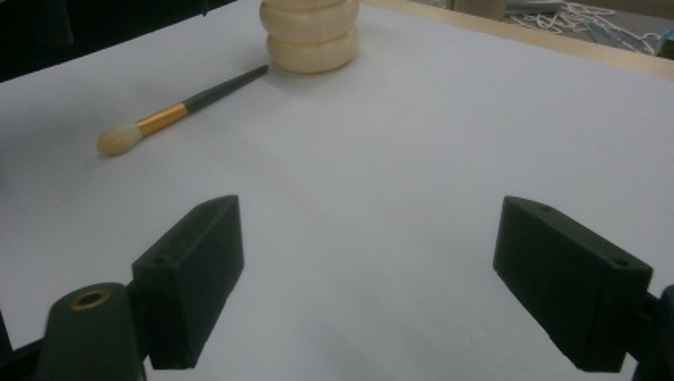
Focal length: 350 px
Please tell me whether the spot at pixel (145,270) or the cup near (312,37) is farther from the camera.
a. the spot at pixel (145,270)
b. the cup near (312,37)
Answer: b
